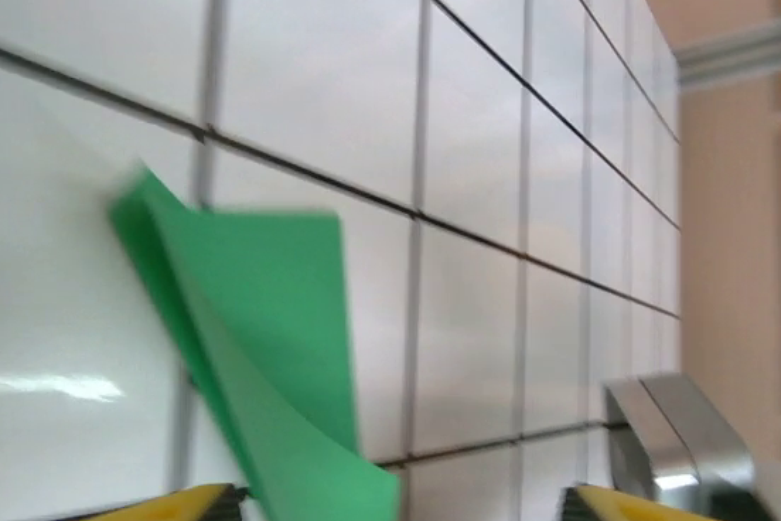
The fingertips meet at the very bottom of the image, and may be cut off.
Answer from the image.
Give me the in-plane correction for aiming the gripper at the green sheet near (246,289). -> Left 0.045 m and up 0.004 m
